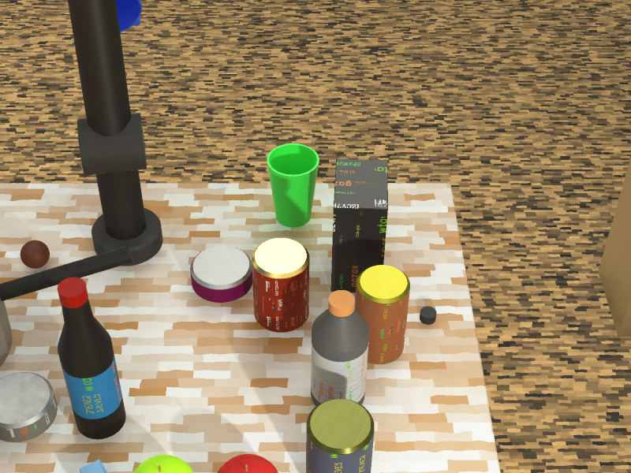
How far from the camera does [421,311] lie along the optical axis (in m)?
1.34

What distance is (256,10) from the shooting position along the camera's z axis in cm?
361.4

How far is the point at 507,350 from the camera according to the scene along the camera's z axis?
8.038ft

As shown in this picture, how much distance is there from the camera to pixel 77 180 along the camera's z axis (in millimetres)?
2905

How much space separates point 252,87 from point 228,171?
43.7 centimetres

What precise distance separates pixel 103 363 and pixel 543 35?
2744 mm

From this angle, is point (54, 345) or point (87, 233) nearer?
point (54, 345)

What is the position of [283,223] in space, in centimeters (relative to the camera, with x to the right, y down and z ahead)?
(-4.7, -1.9, 147.6)

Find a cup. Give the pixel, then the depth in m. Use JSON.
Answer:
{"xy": [293, 188], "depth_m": 1.413}

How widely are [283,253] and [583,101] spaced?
2192 millimetres

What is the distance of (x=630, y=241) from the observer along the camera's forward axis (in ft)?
7.83

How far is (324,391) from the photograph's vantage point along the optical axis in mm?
1202

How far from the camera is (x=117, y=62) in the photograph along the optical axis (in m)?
1.25

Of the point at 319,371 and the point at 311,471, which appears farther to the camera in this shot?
the point at 319,371

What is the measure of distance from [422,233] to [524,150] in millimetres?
1654

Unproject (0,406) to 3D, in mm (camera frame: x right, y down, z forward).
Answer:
(-375, 202, 1189)

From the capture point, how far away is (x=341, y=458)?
3.496ft

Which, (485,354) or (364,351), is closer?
(364,351)
